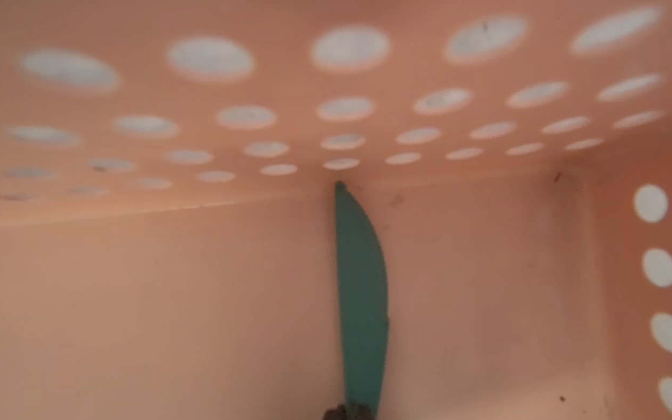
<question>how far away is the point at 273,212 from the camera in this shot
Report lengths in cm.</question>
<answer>10.1 cm</answer>
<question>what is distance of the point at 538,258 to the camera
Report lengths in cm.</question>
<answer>9.9 cm</answer>
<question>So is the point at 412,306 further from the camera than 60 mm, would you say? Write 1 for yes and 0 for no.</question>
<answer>1</answer>
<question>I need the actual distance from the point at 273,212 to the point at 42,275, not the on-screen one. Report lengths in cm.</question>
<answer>6.4 cm</answer>
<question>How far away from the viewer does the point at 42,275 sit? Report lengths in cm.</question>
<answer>9.8 cm</answer>
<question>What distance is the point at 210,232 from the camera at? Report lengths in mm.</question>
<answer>100 mm</answer>
